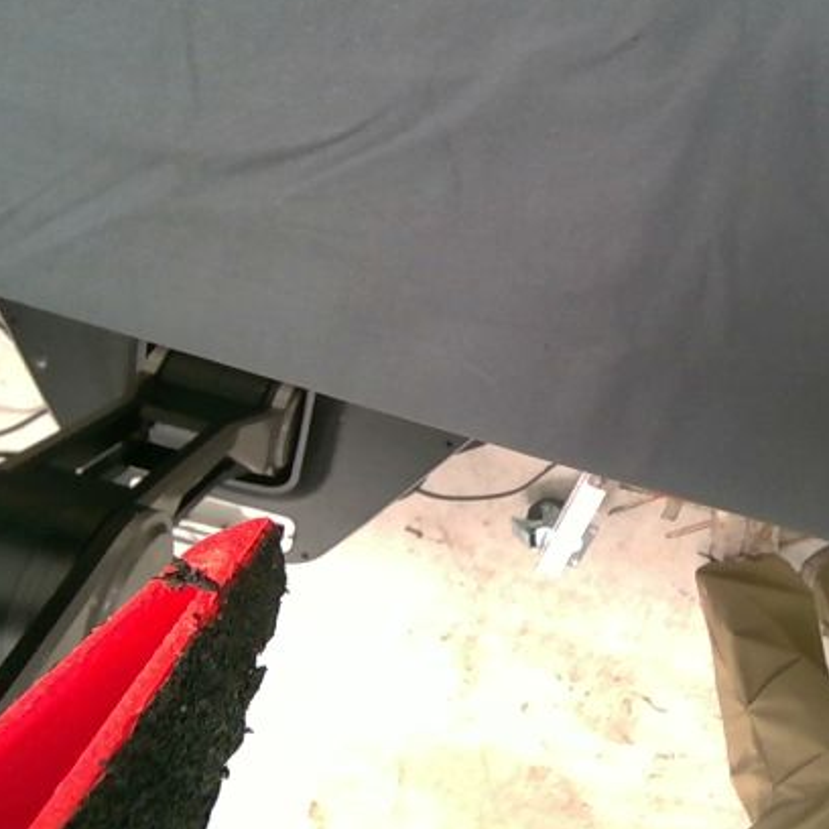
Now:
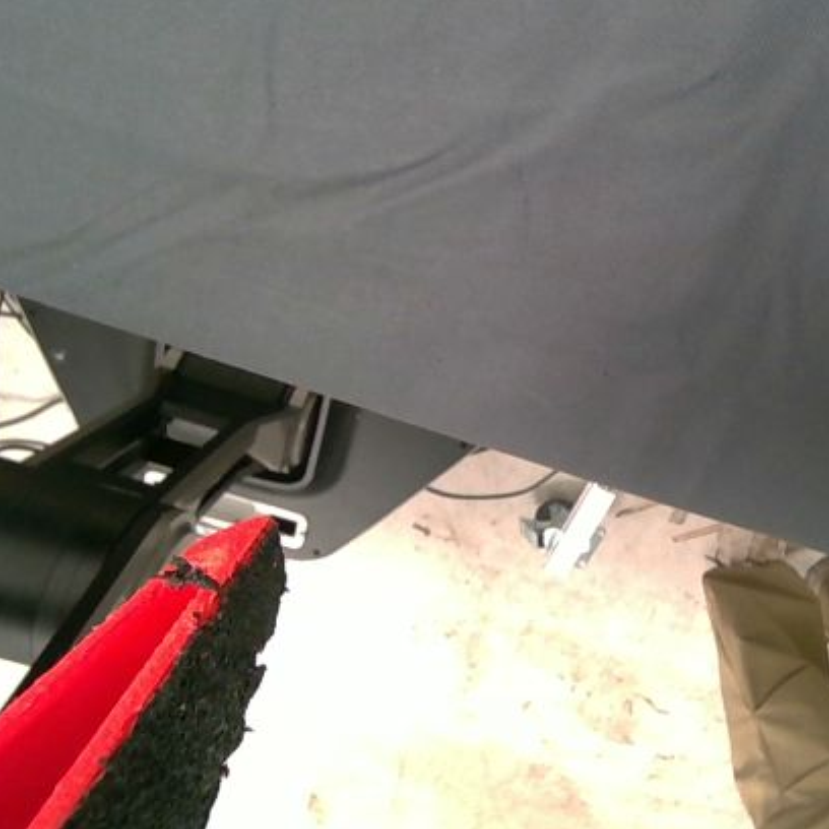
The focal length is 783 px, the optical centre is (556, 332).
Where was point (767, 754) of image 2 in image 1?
[759, 750]
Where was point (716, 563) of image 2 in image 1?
[709, 559]
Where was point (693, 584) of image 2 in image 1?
[687, 580]
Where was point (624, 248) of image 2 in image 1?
[557, 217]
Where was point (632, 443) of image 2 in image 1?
[577, 418]
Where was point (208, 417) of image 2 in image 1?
[189, 420]
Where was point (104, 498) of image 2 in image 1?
[75, 499]
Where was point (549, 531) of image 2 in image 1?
[541, 530]
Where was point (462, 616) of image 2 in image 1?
[457, 619]
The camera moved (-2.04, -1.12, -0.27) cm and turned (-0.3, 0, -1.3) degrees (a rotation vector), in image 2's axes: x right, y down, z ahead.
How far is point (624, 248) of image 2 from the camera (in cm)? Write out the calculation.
Same point in image 1: (557, 217)
Lens distortion: small
Corrected for the turn = (557, 217) rotated by (0.3, 0, 1.3) degrees = (560, 213)
Disparity in x = 560 - 624 = -64 px
Pixels from centre = 560 - 556 = 4 px
Depth = (focal length * move right - pixels from centre * move ahead) / disparity = (783 * (-2.04) - 4 * (-0.27)) / (-64) = (-1597.32 - (-1.08)) / (-64) = -1596.24 / (-64) = 24.9 cm
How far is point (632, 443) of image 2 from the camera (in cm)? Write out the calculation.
Same point in image 1: (577, 418)
Lens distortion: small
Corrected for the turn = (577, 418) rotated by (0.3, 0, 1.3) degrees = (575, 414)
Disparity in x = 575 - 632 = -57 px
Pixels from centre = 575 - 556 = 19 px
Depth = (focal length * move right - pixels from centre * move ahead) / disparity = (783 * (-2.04) - 19 * (-0.27)) / (-57) = (-1597.32 - (-5.13)) / (-57) = -1592.19 / (-57) = 27.9 cm
